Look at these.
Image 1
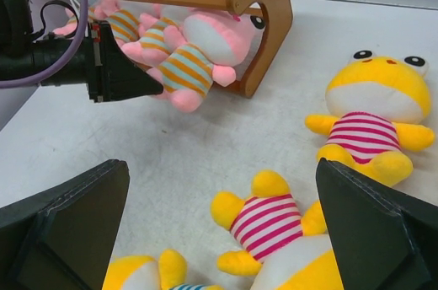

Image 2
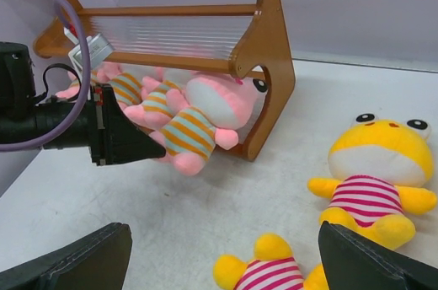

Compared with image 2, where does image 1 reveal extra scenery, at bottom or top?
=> bottom
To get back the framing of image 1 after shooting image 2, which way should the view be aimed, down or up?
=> down
